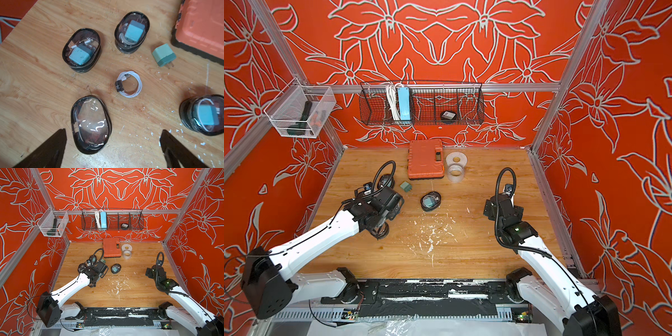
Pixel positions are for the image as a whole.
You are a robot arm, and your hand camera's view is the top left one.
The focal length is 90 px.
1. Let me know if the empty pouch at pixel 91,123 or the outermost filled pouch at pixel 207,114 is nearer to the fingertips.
The empty pouch
